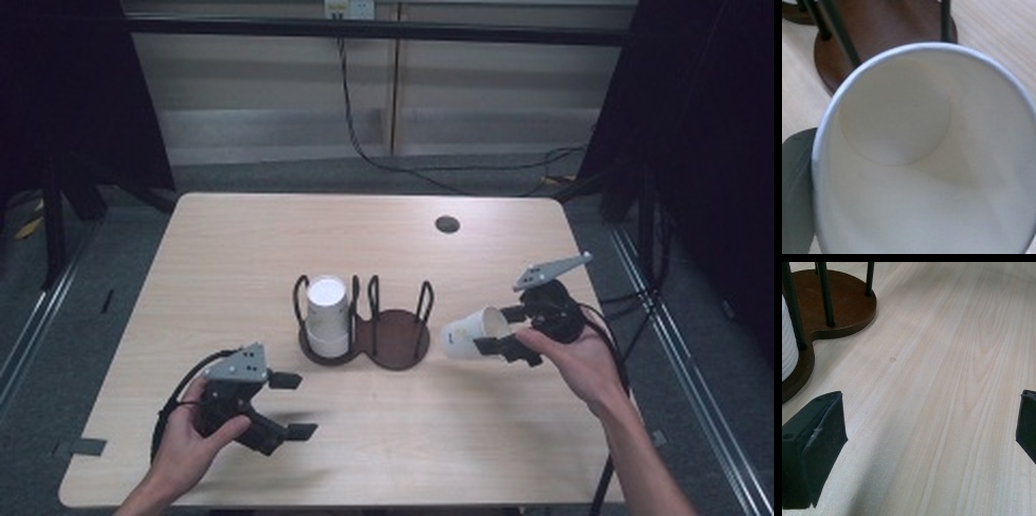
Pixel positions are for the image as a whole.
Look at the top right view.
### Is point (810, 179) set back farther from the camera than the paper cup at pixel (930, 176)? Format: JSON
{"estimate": false}

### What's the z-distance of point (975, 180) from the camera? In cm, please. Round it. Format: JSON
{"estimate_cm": 12}

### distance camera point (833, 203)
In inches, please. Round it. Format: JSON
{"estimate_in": 4}

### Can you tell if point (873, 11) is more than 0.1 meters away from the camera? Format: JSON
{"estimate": true}

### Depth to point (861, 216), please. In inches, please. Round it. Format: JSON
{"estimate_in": 4}

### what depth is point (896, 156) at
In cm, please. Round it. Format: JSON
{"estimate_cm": 16}

